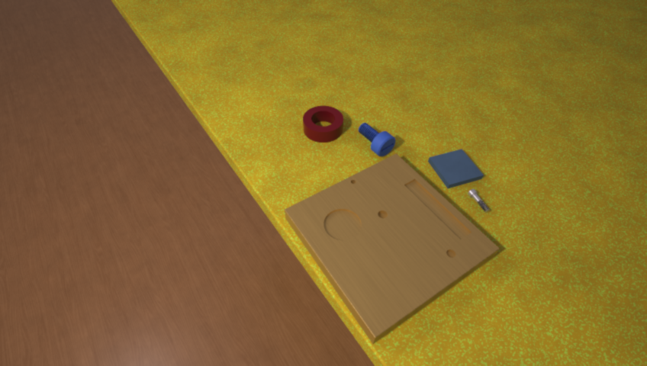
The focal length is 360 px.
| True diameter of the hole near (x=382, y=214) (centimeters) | 1.0 |
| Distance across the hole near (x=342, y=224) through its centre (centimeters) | 3.9 |
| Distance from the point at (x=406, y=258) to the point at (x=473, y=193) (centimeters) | 12.8 |
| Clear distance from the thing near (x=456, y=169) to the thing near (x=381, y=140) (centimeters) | 4.6 |
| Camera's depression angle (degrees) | 50 |
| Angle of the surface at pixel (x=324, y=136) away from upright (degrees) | 0 |
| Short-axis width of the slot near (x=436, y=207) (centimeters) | 1.6 |
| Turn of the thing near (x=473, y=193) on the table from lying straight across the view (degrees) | 68 |
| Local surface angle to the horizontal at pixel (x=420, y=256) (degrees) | 0 |
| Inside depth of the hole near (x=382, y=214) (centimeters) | 0.5 |
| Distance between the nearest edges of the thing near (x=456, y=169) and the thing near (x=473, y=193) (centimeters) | 1.5 |
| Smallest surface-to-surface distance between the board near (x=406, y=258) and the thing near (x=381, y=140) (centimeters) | 1.5 |
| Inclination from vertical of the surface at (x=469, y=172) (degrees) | 90 |
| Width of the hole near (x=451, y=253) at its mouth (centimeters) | 0.9 |
